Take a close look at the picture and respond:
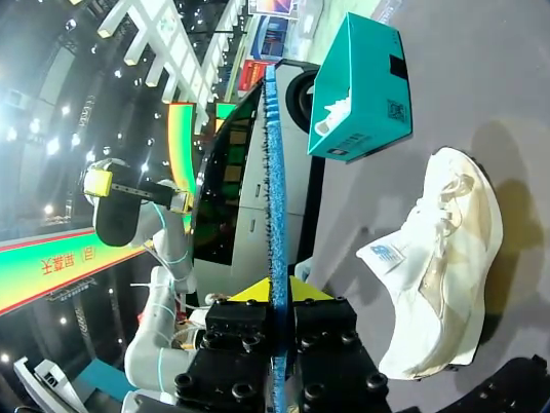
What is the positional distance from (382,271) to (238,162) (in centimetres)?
263.4

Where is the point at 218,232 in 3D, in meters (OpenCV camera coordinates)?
(-0.714, 0.329, 2.660)

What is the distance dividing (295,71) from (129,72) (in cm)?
524.6

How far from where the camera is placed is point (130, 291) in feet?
17.373

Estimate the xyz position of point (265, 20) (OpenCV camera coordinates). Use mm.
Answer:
(-378, -6121, 5230)

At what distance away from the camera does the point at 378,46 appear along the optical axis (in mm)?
335

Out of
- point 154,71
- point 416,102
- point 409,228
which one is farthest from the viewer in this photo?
point 154,71

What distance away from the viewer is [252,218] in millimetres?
2596

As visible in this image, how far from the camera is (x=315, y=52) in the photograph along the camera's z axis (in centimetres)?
437.7

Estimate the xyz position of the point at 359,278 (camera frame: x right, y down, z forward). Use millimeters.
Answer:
(212, 184, 500)

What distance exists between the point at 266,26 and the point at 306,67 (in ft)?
15.265

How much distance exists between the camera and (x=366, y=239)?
1.648ft

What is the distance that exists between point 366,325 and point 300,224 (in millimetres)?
2224

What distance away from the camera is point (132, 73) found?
450.7 centimetres

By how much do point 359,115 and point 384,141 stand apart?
5.02 inches

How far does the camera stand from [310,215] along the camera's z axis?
8.652 feet

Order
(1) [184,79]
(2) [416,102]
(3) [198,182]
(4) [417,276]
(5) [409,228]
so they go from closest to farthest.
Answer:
(4) [417,276]
(5) [409,228]
(2) [416,102]
(3) [198,182]
(1) [184,79]

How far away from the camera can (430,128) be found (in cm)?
28.9

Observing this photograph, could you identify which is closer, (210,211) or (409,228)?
(409,228)

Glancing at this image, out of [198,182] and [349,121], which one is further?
[198,182]

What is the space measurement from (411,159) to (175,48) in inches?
321.92

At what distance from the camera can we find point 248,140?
2664 mm

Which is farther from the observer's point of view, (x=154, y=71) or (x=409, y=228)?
(x=154, y=71)
